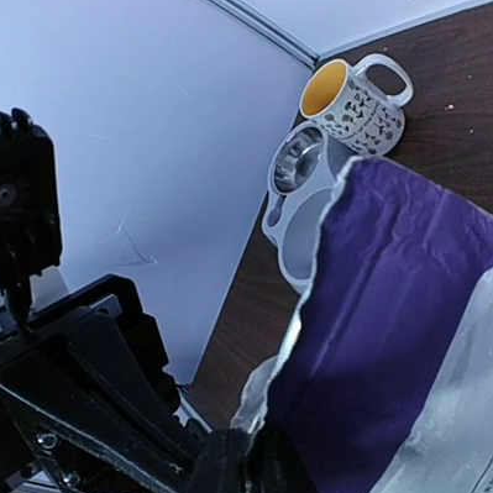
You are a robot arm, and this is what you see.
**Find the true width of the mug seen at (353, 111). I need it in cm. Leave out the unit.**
13.1

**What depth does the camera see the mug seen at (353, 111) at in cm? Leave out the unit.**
48.1

